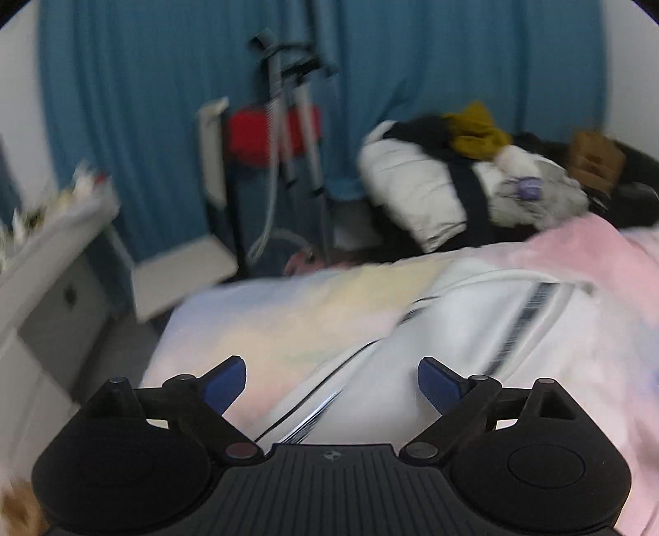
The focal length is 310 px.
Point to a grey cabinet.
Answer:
[49, 264]

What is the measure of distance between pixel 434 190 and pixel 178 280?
34.70 inches

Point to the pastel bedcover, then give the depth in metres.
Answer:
[263,313], 0.406 metres

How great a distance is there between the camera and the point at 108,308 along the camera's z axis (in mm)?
1491

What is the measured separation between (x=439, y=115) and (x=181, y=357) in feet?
4.158

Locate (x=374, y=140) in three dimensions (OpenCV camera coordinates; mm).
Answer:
(159, -588, 1141)

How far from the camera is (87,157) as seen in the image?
3.551ft

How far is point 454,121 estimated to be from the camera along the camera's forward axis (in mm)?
975

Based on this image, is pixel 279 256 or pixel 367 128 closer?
pixel 367 128

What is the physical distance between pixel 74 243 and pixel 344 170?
117.0cm

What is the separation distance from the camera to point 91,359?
124.0 cm

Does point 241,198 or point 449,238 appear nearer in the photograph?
point 449,238

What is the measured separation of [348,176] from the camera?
1302 mm

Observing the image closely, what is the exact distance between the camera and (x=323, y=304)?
1.365 feet

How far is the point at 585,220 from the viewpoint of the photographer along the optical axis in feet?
1.623

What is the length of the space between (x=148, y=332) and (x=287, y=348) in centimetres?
140.5

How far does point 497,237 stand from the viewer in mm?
888

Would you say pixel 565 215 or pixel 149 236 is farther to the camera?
pixel 149 236

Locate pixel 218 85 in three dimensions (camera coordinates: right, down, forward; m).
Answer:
(-0.480, -0.834, 1.018)
